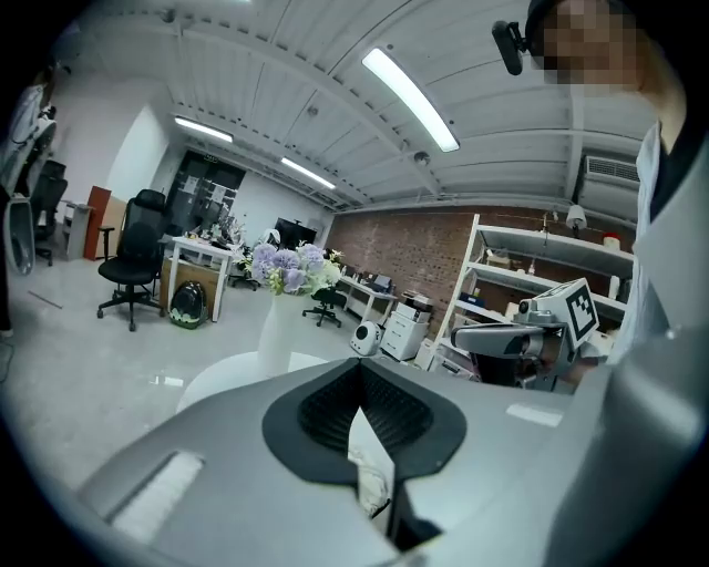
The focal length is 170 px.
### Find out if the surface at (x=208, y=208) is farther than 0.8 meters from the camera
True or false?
True.

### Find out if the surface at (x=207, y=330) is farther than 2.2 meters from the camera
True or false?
False.

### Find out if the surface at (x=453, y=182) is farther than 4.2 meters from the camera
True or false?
False.

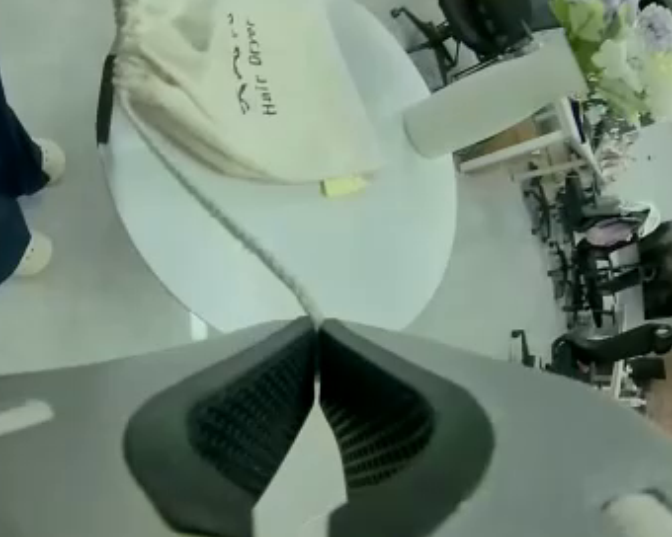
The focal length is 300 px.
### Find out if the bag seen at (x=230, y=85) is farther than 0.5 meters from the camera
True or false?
False.

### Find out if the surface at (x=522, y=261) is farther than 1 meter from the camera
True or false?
True.

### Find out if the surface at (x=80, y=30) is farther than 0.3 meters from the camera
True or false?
True.

